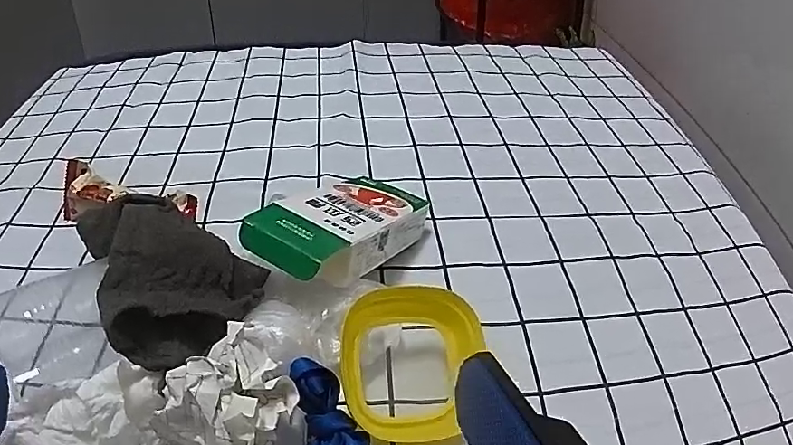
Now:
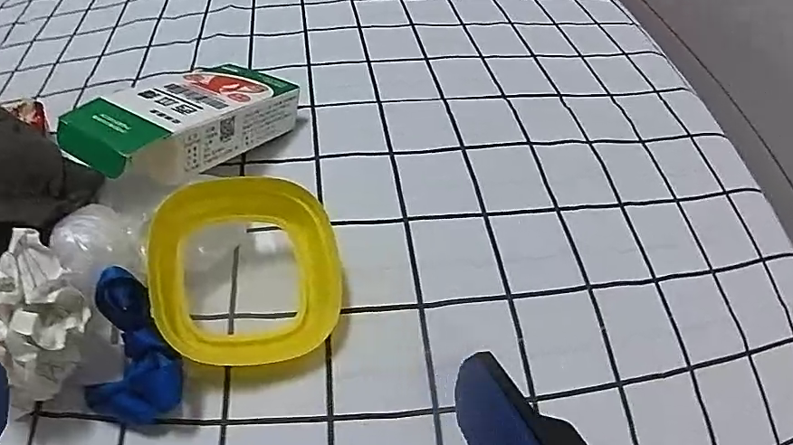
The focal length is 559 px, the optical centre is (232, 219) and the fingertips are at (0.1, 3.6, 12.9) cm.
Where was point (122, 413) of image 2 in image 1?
out of view
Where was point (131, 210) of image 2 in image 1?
[307, 307]
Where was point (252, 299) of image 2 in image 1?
[406, 388]
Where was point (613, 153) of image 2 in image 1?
[677, 265]
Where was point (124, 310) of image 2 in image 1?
[318, 396]
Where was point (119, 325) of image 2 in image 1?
[306, 408]
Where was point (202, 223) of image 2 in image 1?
[376, 323]
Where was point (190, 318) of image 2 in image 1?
[365, 404]
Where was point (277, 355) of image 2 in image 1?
[441, 434]
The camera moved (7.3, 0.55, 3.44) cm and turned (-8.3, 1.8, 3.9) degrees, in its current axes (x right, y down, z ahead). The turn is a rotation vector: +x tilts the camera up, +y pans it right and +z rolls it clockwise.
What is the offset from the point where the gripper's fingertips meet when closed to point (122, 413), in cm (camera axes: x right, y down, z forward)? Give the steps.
Same point in image 1: out of view, so can't triangulate
Depth ≈ 19.4 cm
Right of the camera ≈ -4.0 cm
Down from the camera ≈ 7.2 cm
Offset = (right, down, depth) - fingertips = (-4.0, 7.2, 19.4) - (0.1, 3.6, 12.9) = (-4.1, 3.6, 6.5) cm
Between the fingers? no
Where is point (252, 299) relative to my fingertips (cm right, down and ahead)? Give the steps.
Same point in image 1: (406, 388)
Lens distortion: too large to triangulate
Depth ≈ 23.3 cm
Right of the camera = (x - centre x) × depth / focal length = (252 - 232) × 23.3 / 559 = 0.8 cm
Down from the camera = (y - centre y) × depth / focal length = (299 - 219) × 23.3 / 559 = 3.3 cm
Offset = (right, down, depth) - fingertips = (0.8, 3.3, 23.3) - (0.1, 3.6, 12.9) = (0.7, -0.3, 10.4) cm
Between the fingers? no
